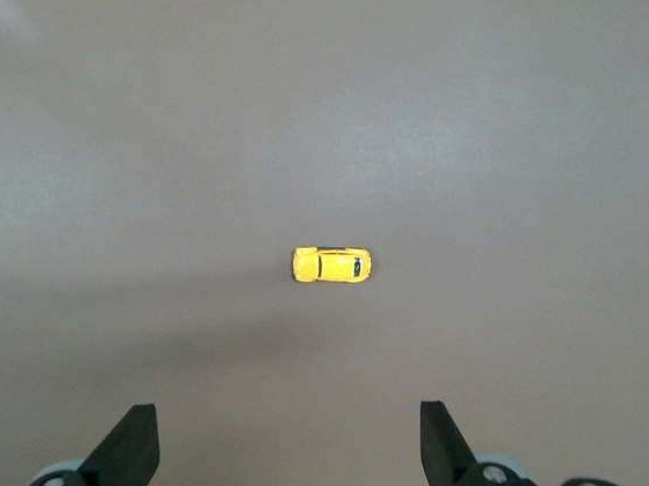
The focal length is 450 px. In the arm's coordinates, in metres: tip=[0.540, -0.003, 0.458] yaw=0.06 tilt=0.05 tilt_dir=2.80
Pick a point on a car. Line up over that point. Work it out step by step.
Car: at (338, 264)
Spot straight below the gripper: (325, 260)
Gap right in the picture ≈ 0.018 m
Gap up in the picture ≈ -0.007 m
Picture right, in the arm's axes = (cos(yaw), sin(yaw)) = (cos(0.06), sin(0.06)) = (0.998, 0.060)
Picture up, in the arm's axes = (-sin(yaw), cos(yaw)) = (-0.060, 0.998)
Move = gap right × picture right + gap up × picture up = 0.018 × (0.998, 0.060) + (-0.007) × (-0.060, 0.998) = (0.018, -0.006) m
Goal = tip + move = (0.540, -0.003) + (0.018, -0.006) = (0.558, -0.009) m
Length of the move = √(0.018² + (-0.006)²) = 0.019 m
Lined up to begin with (within 0.02 m)? 0.019 < 0.02, so yes
